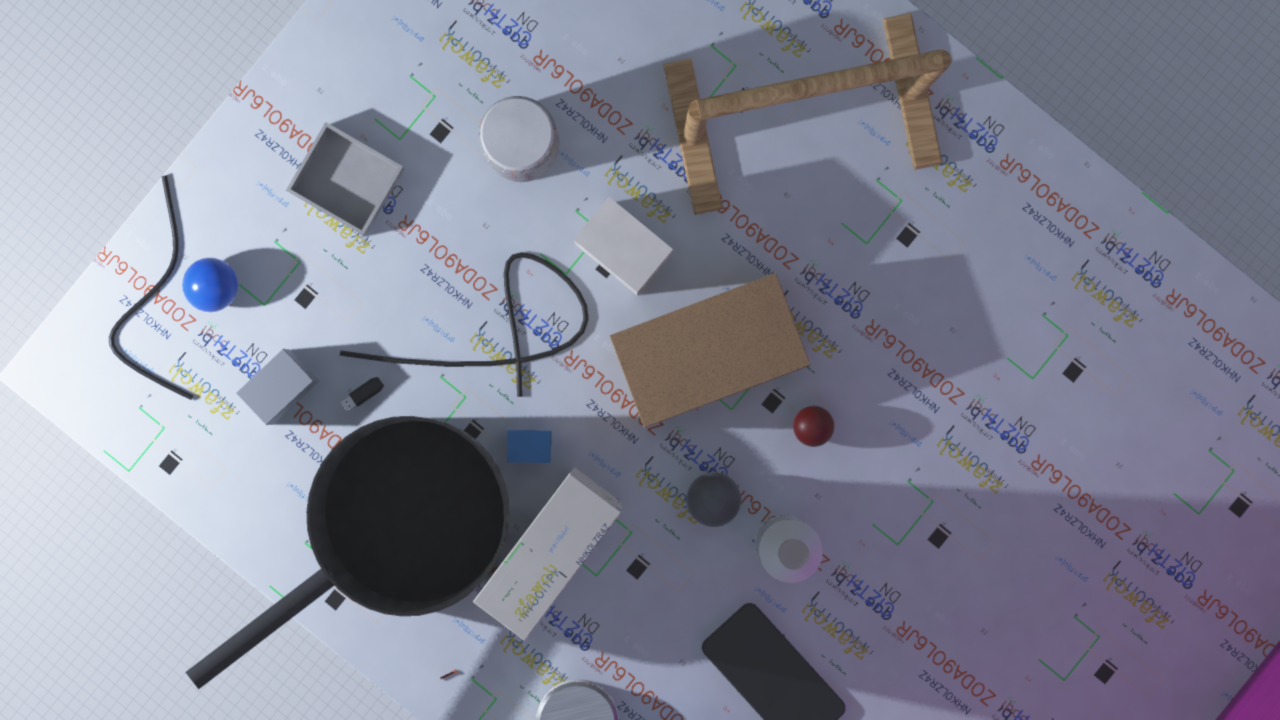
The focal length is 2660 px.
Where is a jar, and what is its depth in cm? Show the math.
Pixel: (519, 138)
Edges: (500, 100), (538, 177)
Size in the image = √((538 - 500)² + (177 - 100)²) = 86 px
Actual size ≈ 8.6 cm
Depth = focal length × actual size / size in the image = 2660 × 8.6 / 86 = 266.0 cm
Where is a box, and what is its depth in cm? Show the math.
Pixel: (549, 554)
Edges: (499, 620), (599, 487)
Size in the image = √((599 - 499)² + (620 - 487)²) = 166 px
Actual size ≈ 16.0 cm
Depth = focal length × actual size / size in the image = 2660 × 16.0 / 166 = 256.4 cm
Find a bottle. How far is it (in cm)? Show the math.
Pixel: (788, 548)
Edges: (764, 524), (813, 573)
Size in the image = √((813 - 764)² + (573 - 524)²) = 69 px
Actual size ≈ 7.0 cm
Depth = focal length × actual size / size in the image = 2660 × 7.0 / 69 = 269.9 cm
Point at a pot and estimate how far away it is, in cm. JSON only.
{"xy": [391, 527], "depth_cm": 275.6}
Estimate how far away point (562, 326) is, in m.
2.764
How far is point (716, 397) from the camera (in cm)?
269.4
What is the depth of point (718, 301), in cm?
269.5
